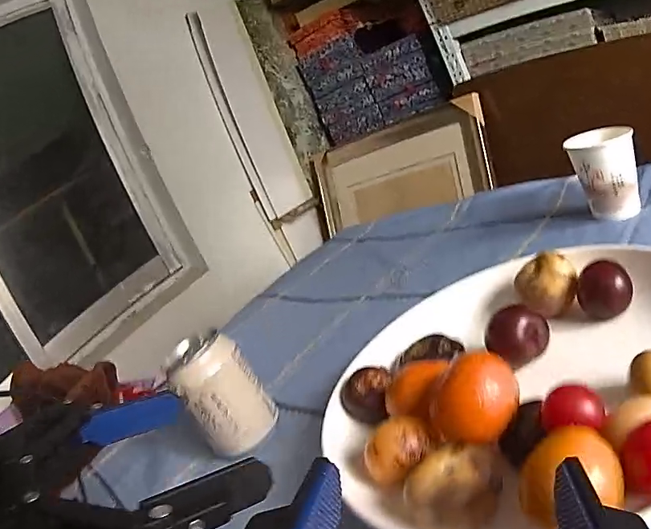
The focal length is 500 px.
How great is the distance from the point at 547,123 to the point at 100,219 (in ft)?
4.394

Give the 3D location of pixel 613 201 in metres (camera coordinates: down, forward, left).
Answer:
(-0.071, 0.422, -0.274)

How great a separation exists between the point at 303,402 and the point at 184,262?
1287 millimetres

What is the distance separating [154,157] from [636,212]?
138.5 centimetres

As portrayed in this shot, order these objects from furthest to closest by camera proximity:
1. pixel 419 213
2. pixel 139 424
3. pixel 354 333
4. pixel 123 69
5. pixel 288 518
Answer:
pixel 123 69 → pixel 419 213 → pixel 354 333 → pixel 139 424 → pixel 288 518

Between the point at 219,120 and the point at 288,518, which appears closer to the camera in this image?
the point at 288,518

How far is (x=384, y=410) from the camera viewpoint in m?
0.281

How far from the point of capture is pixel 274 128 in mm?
1741

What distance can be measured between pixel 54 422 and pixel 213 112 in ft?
4.978

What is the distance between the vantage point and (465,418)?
0.204 metres

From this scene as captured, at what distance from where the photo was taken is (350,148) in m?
1.641

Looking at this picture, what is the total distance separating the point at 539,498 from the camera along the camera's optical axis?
14.2 centimetres

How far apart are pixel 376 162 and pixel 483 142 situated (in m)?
0.379

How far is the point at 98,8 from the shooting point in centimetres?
134.8

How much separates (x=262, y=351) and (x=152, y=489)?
0.195 metres

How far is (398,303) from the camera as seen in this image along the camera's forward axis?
48.3cm

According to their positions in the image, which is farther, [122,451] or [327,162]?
[327,162]

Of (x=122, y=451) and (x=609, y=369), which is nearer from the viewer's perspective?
(x=609, y=369)

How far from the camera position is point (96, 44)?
1.376m

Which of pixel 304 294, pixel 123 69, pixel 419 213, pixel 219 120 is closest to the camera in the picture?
pixel 304 294

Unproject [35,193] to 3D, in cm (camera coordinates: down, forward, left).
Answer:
(-24.8, 133.8, 91.0)

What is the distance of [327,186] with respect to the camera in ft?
5.734

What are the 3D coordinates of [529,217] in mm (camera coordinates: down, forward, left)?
(-58, 535, -231)
